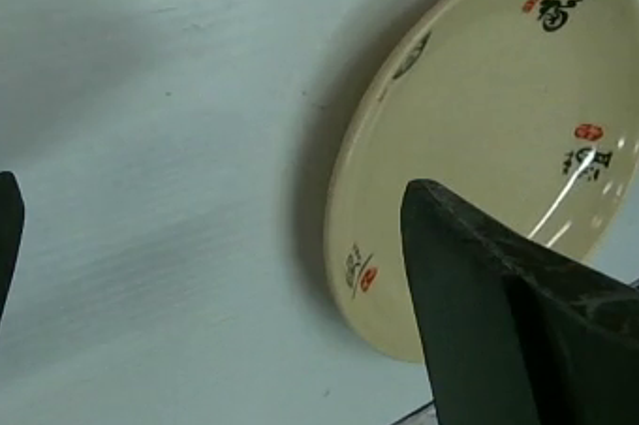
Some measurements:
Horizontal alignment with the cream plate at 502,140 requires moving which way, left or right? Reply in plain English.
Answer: The lateral correction needed for the cream plate at 502,140 is to the right.
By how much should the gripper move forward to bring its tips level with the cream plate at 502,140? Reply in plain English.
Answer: Counting only the direction the gripper points, the cream plate at 502,140 is ahead of the jaw tips by 3.1 inches.
